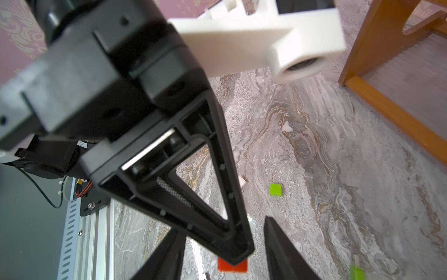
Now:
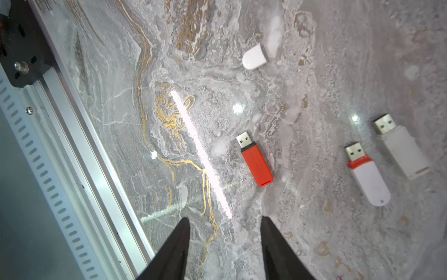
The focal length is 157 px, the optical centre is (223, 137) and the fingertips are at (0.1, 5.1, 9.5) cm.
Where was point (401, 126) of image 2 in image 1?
out of view
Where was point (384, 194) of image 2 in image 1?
out of view
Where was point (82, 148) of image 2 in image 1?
[99, 268]
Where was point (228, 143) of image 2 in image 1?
out of view
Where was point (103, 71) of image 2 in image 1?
[133, 214]
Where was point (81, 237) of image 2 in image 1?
out of view
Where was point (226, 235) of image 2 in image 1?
out of view
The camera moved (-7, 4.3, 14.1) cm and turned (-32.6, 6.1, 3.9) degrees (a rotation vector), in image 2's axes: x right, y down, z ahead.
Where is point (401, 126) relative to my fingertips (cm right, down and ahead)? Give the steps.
In image 1: out of view, so can't triangulate
Depth ~ 12.7 cm
Right of the camera = (x - centre x) * depth / focal length = (401 - 223) * 12.7 / 157 = 14.4 cm
Down from the camera = (y - centre y) * depth / focal length = (126 - 137) * 12.7 / 157 = -0.9 cm
Offset = (right, down, depth) - fingertips = (14.4, -0.9, 12.7) - (0.1, 5.1, 9.5) = (14.3, -6.0, 3.2) cm
If I closed now, would that point be between the fingertips? no
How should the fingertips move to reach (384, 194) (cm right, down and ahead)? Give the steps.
In image 1: out of view, so can't triangulate
Depth ~ 13.5 cm
Right of the camera ~ 13.9 cm
Down from the camera ~ 4.6 cm
Offset = (right, down, depth) - fingertips = (13.9, 4.6, 13.5) - (0.1, 5.1, 9.5) = (13.8, -0.5, 4.0) cm
If I closed now, would that point be between the fingertips? no
